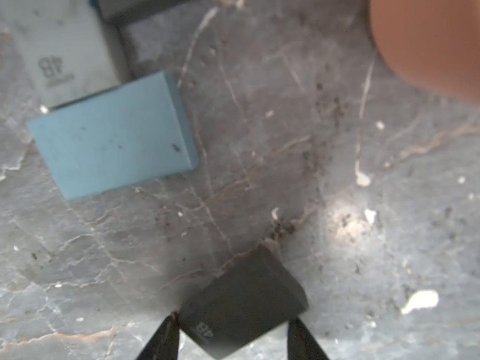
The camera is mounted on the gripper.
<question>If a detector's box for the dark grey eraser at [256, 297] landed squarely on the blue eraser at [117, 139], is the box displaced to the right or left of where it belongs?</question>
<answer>left</answer>
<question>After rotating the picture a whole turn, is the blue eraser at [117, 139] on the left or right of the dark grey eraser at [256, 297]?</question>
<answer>left</answer>
